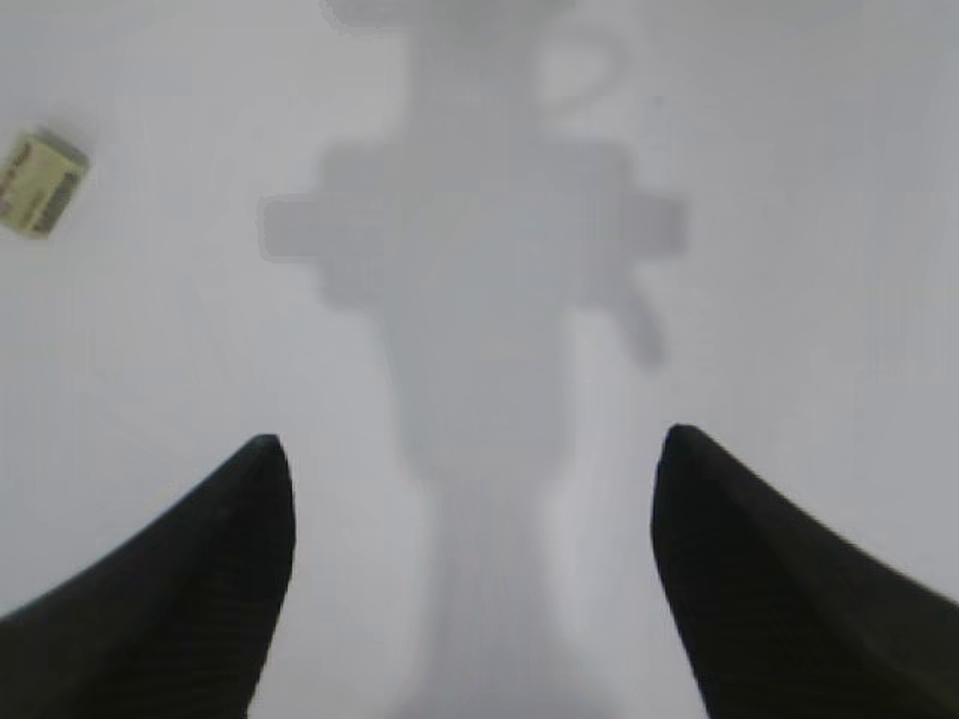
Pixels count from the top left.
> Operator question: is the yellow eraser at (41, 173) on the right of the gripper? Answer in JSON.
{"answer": false}
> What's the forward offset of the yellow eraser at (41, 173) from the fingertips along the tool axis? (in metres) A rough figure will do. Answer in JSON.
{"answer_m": 0.15}
